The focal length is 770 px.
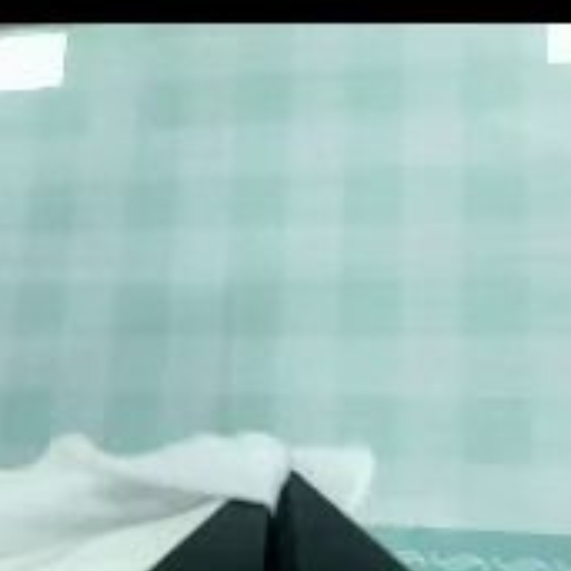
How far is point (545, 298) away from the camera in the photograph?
1.592 ft

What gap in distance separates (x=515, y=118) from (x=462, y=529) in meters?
0.271

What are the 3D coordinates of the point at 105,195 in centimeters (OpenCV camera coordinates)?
(-13.4, -6.7, 57.5)

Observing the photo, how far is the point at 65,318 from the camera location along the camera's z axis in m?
0.553

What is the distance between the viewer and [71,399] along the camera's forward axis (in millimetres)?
533

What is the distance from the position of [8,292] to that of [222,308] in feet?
0.557

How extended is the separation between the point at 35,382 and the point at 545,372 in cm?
34.9

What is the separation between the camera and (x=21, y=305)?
56.5 cm

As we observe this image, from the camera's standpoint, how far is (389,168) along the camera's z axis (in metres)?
0.536

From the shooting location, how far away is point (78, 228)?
571 millimetres

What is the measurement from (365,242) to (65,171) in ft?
0.781

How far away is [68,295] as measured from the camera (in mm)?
558

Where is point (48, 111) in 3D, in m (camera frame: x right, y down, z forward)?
(-0.184, -0.134, 0.603)

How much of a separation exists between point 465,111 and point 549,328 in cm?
16.0

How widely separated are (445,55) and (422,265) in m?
0.152

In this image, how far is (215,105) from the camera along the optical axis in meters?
0.574

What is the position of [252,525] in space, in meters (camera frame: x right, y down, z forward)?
(-0.007, 0.049, 0.153)

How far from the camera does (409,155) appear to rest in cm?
53.4
